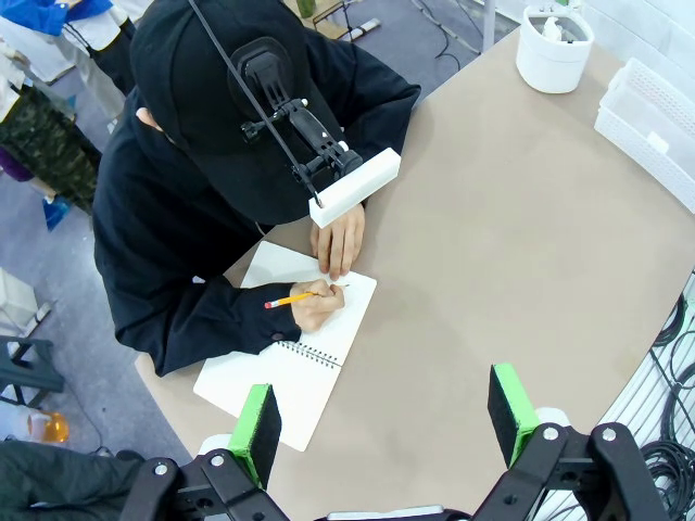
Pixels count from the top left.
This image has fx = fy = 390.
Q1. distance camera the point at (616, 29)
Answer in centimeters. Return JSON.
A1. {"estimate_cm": 117.5}

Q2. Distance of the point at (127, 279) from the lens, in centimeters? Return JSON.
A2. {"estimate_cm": 53.9}

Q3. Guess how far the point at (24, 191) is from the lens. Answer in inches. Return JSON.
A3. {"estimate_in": 84.3}

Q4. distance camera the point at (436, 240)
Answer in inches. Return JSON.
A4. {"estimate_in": 23.9}

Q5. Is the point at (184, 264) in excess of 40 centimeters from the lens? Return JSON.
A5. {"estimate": true}

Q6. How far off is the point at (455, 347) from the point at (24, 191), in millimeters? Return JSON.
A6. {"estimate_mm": 3041}

